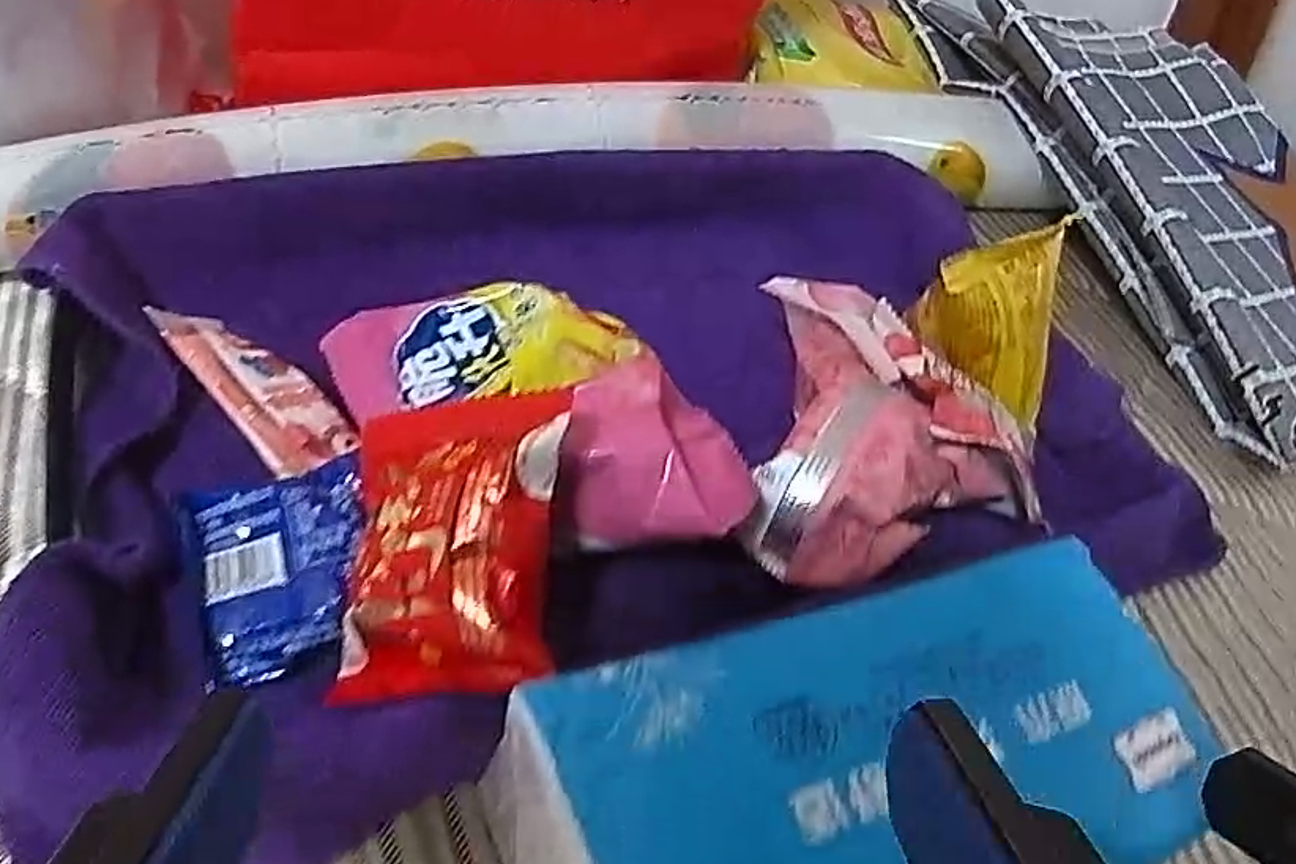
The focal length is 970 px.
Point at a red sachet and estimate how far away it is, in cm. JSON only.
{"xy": [445, 601], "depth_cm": 19.3}
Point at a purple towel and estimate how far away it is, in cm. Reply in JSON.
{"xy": [662, 237], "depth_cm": 37.2}
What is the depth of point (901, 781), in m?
0.109
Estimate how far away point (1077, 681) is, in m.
0.194
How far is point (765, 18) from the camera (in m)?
0.450
